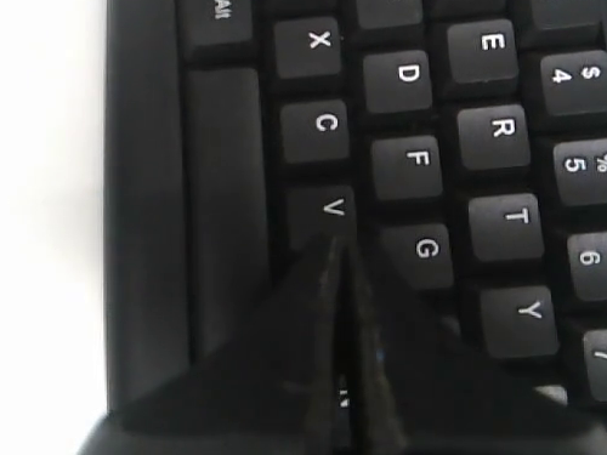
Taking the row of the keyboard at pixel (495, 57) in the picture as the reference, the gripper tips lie below it.
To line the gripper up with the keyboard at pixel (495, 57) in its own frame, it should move 0.033 meters to the right and 0.045 meters up.
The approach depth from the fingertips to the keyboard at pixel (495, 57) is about 0.027 meters.
